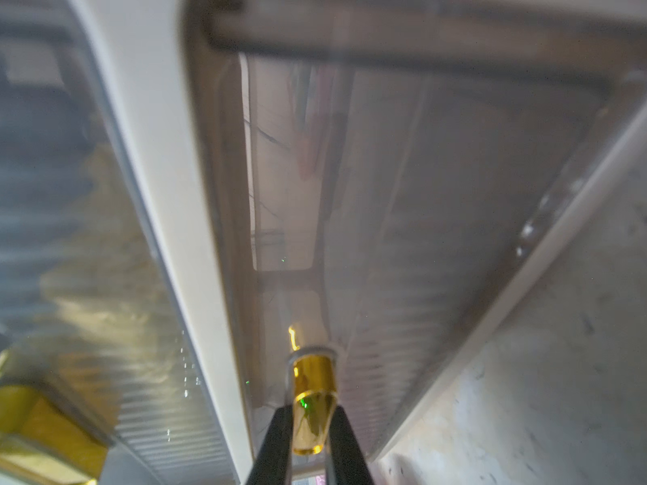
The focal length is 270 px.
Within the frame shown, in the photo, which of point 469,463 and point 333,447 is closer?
point 333,447

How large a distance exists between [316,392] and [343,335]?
0.056 feet

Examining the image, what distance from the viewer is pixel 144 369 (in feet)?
0.26

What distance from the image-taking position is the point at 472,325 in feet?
0.28

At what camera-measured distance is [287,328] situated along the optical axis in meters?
0.08

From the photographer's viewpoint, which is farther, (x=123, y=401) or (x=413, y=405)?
(x=413, y=405)

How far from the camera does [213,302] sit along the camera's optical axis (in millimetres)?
63

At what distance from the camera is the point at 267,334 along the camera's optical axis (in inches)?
3.05

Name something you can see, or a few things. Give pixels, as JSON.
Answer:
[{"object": "bottom drawer", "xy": [453, 211]}]

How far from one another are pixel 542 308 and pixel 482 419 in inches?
1.59

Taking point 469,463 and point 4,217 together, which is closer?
point 4,217

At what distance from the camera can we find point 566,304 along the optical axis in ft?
0.22

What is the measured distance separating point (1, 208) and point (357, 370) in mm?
96

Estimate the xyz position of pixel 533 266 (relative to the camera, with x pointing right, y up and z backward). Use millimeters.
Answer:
(54, -6, -72)

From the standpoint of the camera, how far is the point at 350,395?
10.3cm

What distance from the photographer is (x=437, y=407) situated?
0.11 metres

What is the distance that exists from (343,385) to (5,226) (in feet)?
0.32

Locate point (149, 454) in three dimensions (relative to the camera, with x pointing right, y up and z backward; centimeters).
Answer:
(-7.0, -7.9, -10.2)
